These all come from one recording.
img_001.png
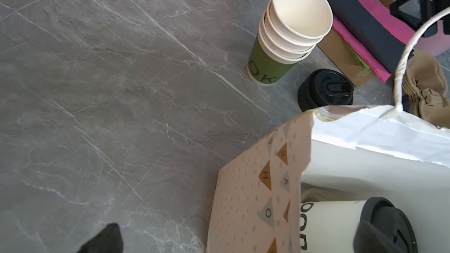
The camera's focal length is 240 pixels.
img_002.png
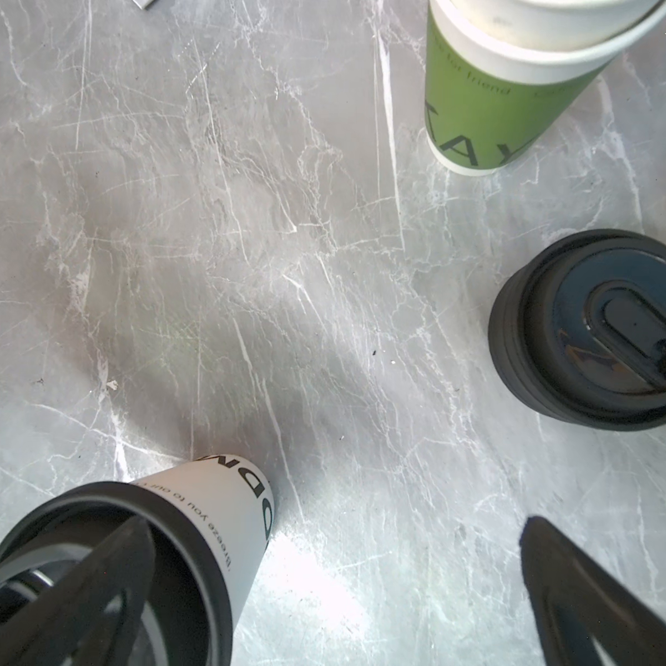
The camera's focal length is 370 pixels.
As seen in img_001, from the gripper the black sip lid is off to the right.
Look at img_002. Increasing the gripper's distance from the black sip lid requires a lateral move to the left.
